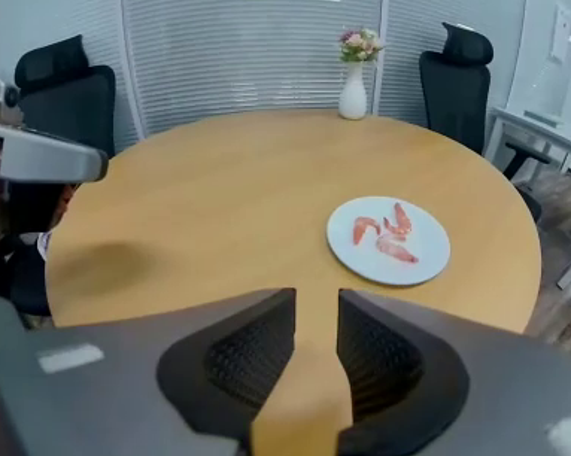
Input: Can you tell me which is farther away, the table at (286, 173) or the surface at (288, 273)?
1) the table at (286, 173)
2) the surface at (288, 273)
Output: 1) the table at (286, 173)
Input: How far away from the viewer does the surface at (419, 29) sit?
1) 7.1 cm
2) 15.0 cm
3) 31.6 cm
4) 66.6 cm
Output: 4) 66.6 cm
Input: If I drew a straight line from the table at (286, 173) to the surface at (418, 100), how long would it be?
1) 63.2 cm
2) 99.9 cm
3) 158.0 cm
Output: 2) 99.9 cm
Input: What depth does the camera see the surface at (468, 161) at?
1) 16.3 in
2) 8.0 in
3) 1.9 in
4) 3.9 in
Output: 1) 16.3 in
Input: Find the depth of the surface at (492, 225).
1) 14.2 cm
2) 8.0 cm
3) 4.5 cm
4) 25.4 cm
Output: 4) 25.4 cm
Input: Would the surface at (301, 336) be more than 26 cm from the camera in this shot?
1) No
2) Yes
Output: 1) No
